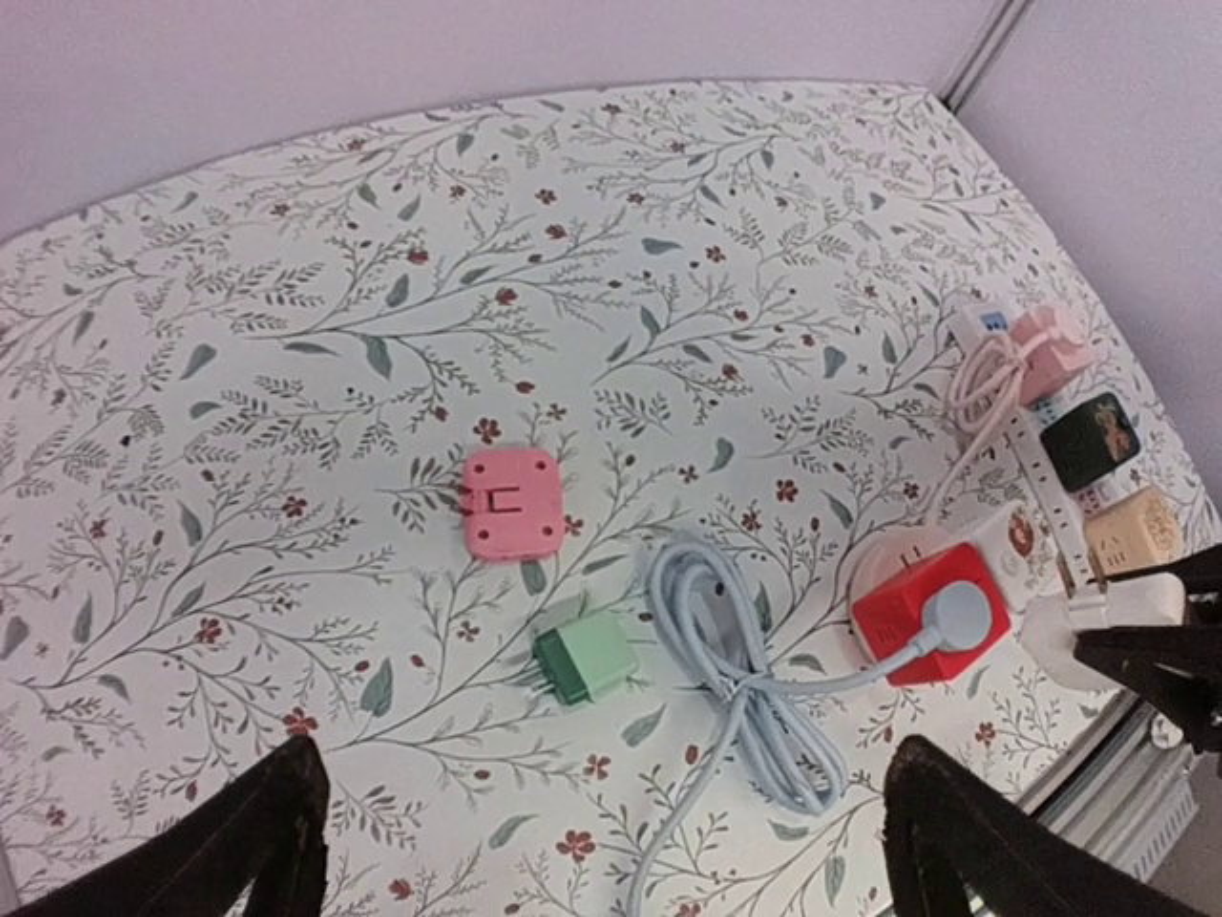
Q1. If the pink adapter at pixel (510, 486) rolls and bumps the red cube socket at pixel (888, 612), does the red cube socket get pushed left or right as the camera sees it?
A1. right

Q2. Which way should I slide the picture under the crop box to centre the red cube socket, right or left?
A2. left

